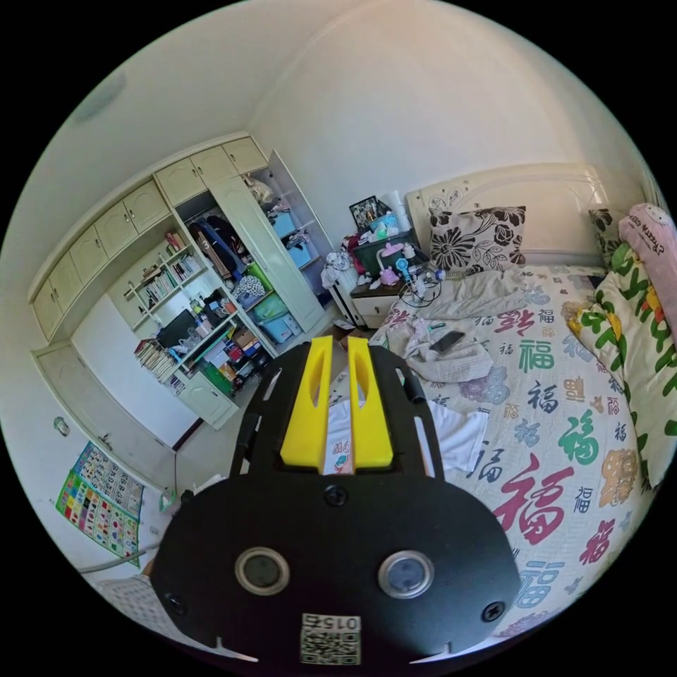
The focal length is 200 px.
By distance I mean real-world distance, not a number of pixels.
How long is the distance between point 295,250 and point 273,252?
0.347 metres

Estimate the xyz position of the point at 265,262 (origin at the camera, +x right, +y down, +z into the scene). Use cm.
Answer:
(-82.4, -89.6, 200.6)

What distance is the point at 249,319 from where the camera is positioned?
204.3 cm

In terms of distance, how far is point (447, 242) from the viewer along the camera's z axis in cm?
105.0

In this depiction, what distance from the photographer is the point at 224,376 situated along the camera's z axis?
6.975 ft

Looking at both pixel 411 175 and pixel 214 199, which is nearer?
pixel 411 175

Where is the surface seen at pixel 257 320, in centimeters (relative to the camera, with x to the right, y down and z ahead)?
(-96.9, -26.7, 219.4)

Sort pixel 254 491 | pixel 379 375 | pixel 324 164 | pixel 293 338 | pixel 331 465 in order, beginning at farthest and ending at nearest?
pixel 293 338
pixel 324 164
pixel 331 465
pixel 379 375
pixel 254 491

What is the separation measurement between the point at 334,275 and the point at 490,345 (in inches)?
55.82

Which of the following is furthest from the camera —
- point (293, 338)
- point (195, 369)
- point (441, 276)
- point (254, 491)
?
point (293, 338)

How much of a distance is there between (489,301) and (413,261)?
733 millimetres

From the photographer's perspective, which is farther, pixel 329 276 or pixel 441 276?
pixel 329 276

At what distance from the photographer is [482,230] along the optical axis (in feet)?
2.867

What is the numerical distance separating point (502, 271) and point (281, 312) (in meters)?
2.156

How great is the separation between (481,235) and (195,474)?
3.249 m

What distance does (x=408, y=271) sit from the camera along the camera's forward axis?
1.354 metres

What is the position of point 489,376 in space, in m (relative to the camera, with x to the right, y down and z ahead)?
(0.548, 0.120, 0.591)

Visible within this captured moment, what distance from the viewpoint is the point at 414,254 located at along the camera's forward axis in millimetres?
1339

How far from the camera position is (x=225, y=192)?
153.3cm

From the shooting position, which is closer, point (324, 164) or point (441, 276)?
point (441, 276)

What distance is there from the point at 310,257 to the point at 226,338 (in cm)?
148.3

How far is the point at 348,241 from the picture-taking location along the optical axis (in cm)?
165.2

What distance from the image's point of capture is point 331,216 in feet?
6.267
